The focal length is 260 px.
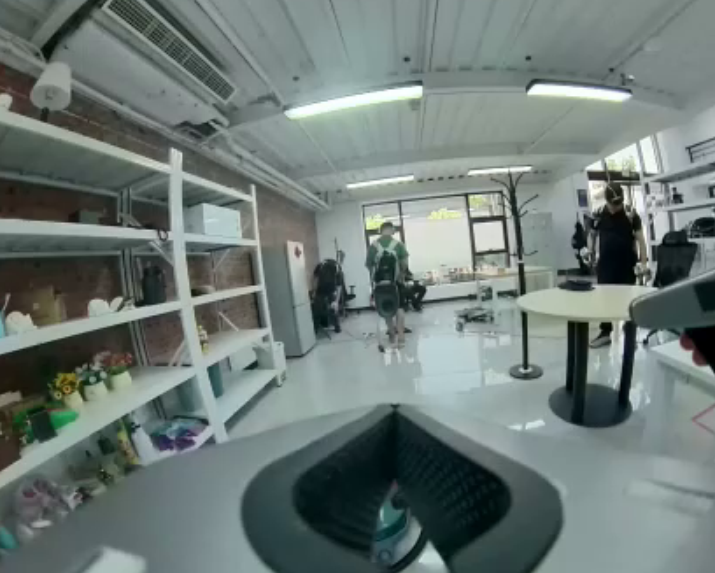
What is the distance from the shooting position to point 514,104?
98.46 inches

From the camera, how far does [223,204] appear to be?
244.2 cm

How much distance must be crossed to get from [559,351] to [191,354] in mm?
3072

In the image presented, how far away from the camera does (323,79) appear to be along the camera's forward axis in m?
2.12

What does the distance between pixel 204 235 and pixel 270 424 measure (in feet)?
4.71

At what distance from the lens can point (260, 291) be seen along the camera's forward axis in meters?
2.47

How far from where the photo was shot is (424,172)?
496.6 cm

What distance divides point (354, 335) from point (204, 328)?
2.21m

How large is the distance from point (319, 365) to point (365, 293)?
115.76 inches

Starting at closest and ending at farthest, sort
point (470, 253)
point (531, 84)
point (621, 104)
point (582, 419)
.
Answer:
1. point (582, 419)
2. point (531, 84)
3. point (621, 104)
4. point (470, 253)

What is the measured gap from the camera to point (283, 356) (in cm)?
266.7

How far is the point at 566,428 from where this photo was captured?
3.744 ft

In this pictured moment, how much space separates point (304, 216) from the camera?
5457 millimetres

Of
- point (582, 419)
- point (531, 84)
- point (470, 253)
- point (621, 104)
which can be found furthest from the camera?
point (470, 253)

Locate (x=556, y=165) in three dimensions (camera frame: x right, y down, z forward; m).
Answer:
(4.159, -2.626, 4.399)

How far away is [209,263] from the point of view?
263.4 cm

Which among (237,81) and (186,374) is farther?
(237,81)

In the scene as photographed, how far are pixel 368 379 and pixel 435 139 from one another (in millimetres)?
3463

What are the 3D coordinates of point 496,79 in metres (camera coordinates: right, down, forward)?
(1.248, -1.977, 1.901)

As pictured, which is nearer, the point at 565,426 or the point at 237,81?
the point at 565,426

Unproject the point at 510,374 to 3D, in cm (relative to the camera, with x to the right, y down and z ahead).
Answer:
(126.9, 75.1, 193.8)

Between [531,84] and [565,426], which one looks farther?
[531,84]

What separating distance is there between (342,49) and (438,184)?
12.587 feet
